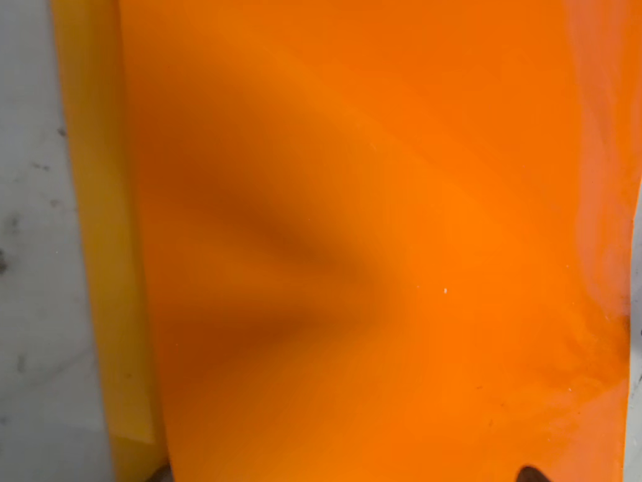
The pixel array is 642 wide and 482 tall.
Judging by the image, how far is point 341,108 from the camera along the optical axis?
110mm

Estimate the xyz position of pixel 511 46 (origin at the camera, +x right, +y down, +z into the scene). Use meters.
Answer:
(0.069, -0.065, 0.148)

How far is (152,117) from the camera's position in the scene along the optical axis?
0.087 metres

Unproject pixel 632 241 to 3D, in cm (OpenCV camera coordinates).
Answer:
(20.1, 0.0, 25.5)

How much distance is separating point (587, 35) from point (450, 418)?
0.550ft

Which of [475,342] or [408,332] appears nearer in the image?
[408,332]

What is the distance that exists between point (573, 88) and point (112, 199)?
0.613 feet

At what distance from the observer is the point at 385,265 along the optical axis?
125mm

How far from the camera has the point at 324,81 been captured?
0.349 feet

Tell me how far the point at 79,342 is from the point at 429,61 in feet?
0.371

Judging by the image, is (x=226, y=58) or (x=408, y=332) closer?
(x=226, y=58)

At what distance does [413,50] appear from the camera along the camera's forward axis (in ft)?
0.399

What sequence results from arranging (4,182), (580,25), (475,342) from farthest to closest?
(580,25) → (475,342) → (4,182)

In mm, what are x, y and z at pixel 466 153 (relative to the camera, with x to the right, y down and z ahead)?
(50, -27, 139)

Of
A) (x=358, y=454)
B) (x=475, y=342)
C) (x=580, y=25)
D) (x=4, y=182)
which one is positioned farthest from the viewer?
(x=580, y=25)

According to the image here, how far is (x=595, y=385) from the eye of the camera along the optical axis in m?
0.238

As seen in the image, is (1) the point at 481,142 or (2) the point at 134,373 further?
(1) the point at 481,142

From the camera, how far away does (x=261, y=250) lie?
0.103 m

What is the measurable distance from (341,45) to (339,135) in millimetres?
21

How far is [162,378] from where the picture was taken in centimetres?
9.3

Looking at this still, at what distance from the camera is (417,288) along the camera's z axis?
0.133 m

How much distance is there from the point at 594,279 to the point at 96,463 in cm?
23.6

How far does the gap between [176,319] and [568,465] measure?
239 mm
